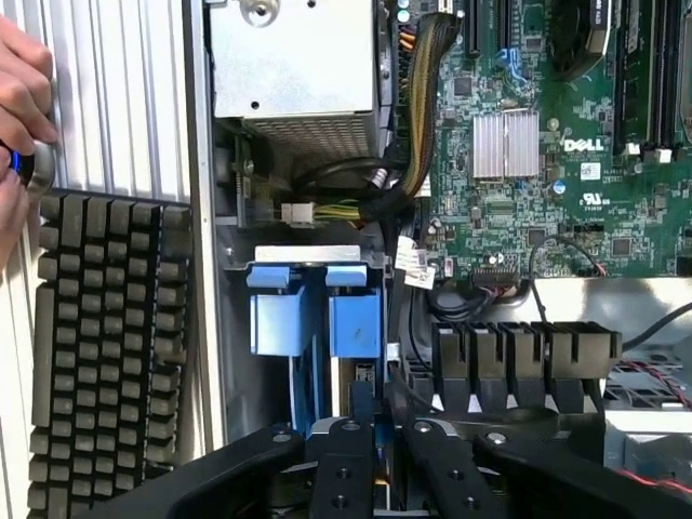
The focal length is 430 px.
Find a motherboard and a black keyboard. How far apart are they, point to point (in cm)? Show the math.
Motherboard: at (563, 140), depth ≈ 29.5 cm
Black keyboard: at (114, 265), depth ≈ 32.3 cm
Difference across the image ≈ 34.1 cm
Depth difference = 32.3 - 29.5 = 2.8 cm
Distance = √(difference across the image² + depth difference²) = √(34.1² + 2.8²) = 34.2 cm
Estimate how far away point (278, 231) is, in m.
0.232
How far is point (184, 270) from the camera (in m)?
0.322
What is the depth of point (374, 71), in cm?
16.7
